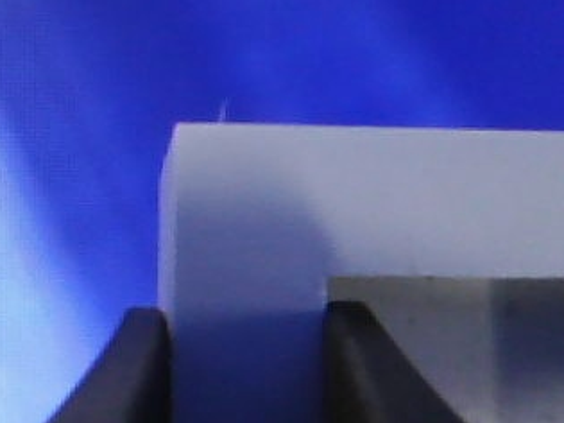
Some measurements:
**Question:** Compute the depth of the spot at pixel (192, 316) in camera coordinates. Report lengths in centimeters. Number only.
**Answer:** 11.3

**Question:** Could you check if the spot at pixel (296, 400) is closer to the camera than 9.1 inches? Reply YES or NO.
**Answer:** YES

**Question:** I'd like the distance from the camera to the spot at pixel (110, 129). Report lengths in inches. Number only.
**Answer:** 12.6

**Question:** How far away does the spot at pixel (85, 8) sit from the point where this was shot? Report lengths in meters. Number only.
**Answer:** 0.338

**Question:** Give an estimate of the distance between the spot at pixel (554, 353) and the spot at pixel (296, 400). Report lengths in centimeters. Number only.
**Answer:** 4.4

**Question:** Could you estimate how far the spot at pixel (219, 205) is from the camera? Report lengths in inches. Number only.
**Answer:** 4.5

